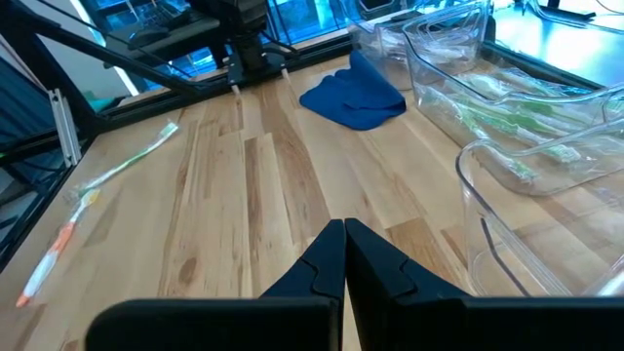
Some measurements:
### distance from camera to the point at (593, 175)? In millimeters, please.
284

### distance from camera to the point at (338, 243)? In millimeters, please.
83

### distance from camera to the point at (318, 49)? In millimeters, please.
684

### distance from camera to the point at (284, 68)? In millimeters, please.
643

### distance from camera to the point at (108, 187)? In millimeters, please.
478

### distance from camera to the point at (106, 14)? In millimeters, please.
2973

